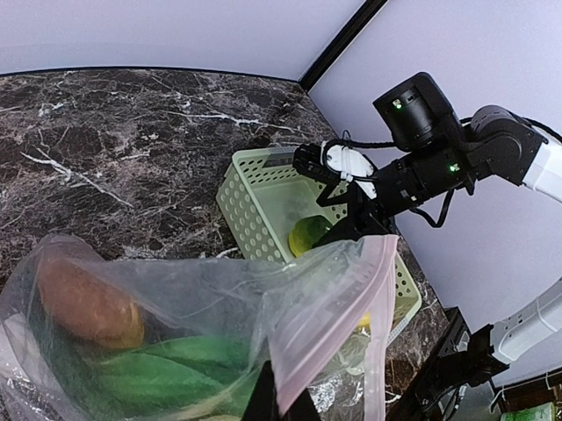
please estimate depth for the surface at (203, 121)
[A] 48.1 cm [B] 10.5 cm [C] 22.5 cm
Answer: [A] 48.1 cm
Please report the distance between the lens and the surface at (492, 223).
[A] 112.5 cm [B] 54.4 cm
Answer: [B] 54.4 cm
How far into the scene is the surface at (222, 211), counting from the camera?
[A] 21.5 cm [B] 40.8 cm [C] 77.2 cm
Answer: [B] 40.8 cm
